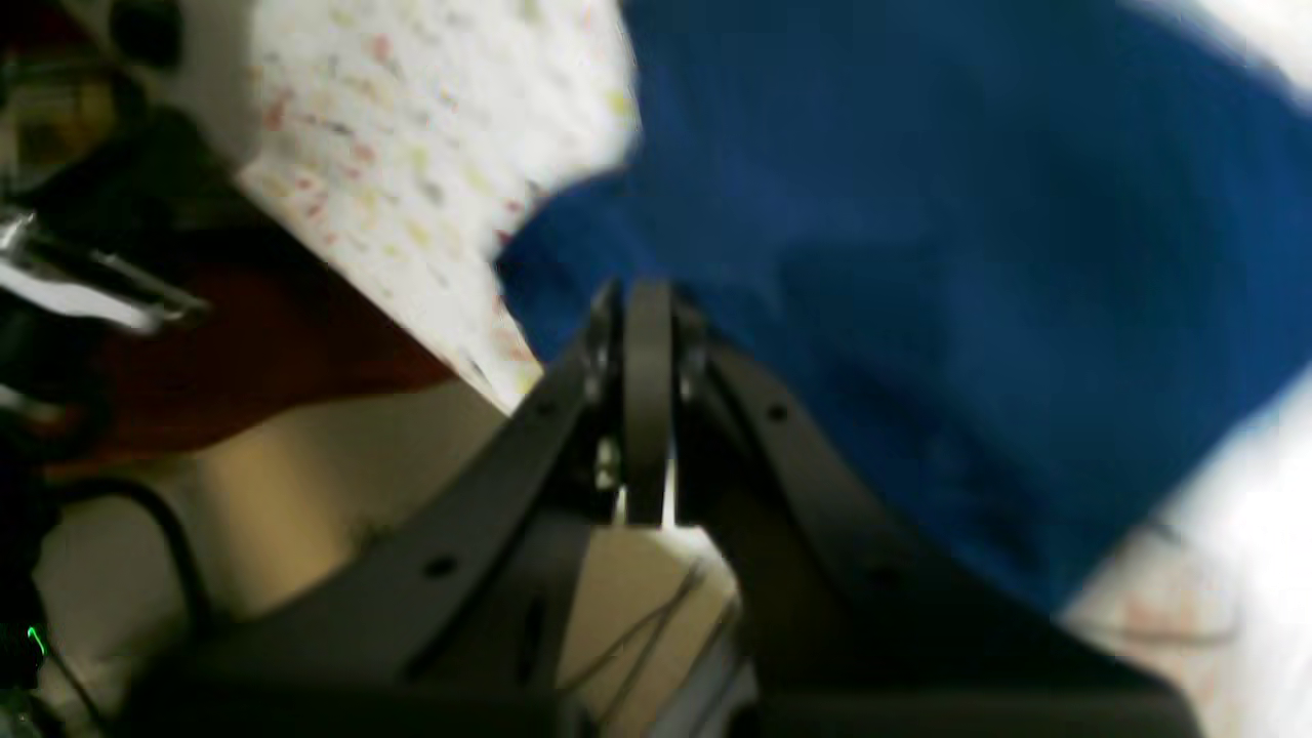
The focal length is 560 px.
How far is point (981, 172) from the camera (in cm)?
16.2
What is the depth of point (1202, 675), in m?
0.165
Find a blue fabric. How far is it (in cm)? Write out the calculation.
Location: (964, 193)
Opposite edges: (640, 81), (1268, 399)
Apparent size = sqrt((1268 - 640)^2 + (399 - 81)^2) = 704 px
Real size: about 21.3 cm
Distance = focal length * real size / apparent size = 560 * 21.3 / 704 = 16.9 cm
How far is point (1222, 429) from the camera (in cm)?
14.5
